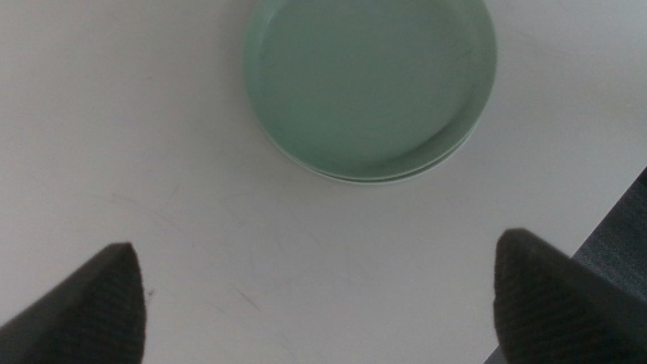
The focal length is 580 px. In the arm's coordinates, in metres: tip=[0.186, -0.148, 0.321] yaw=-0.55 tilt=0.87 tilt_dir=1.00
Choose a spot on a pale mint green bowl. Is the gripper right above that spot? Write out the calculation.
Pale mint green bowl: at (370, 50)
Where the gripper would land: below the picture
Gap right in the picture: about 0.057 m
Gap up in the picture: about 0.255 m
Picture right, in the arm's axes = (cos(yaw), sin(yaw)) = (cos(-0.55), sin(-0.55)) = (0.853, -0.523)
Picture up, in the arm's axes = (-sin(yaw), cos(yaw)) = (0.523, 0.853)
Move = gap right * picture right + gap up * picture up = 0.057 * (0.853, -0.523) + 0.255 * (0.523, 0.853) = (0.182, 0.188) m
Goal = tip + move = (0.186, -0.148) + (0.182, 0.188) = (0.368, 0.040) m
Distance to move = sqrt(0.182^2 + 0.188^2) = 0.262 m
Lined up (within 0.02 m)? 0.262 >= 0.02, so no
